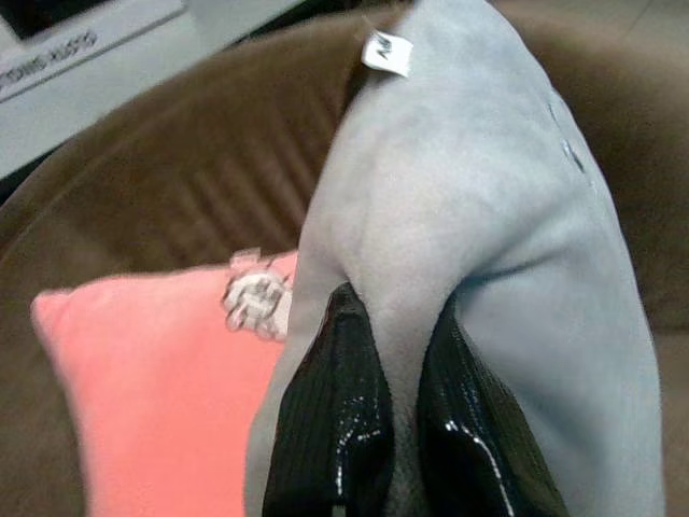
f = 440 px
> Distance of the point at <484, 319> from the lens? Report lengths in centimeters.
9.0
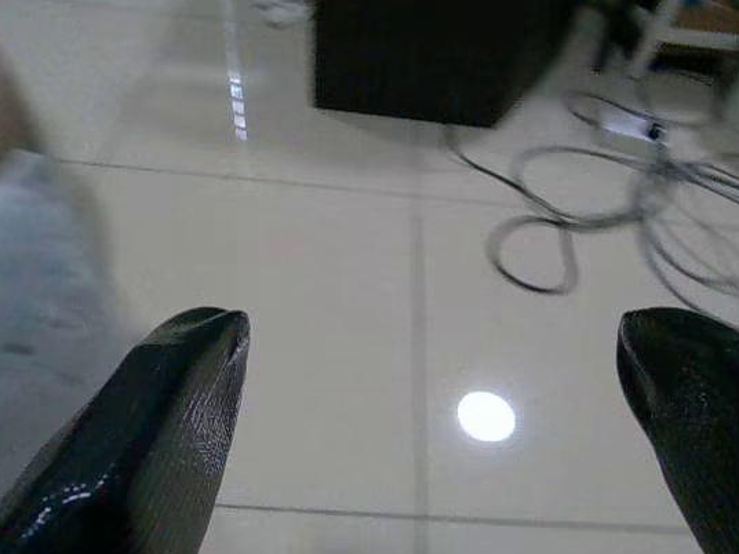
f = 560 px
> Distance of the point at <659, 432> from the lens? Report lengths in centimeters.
8.8
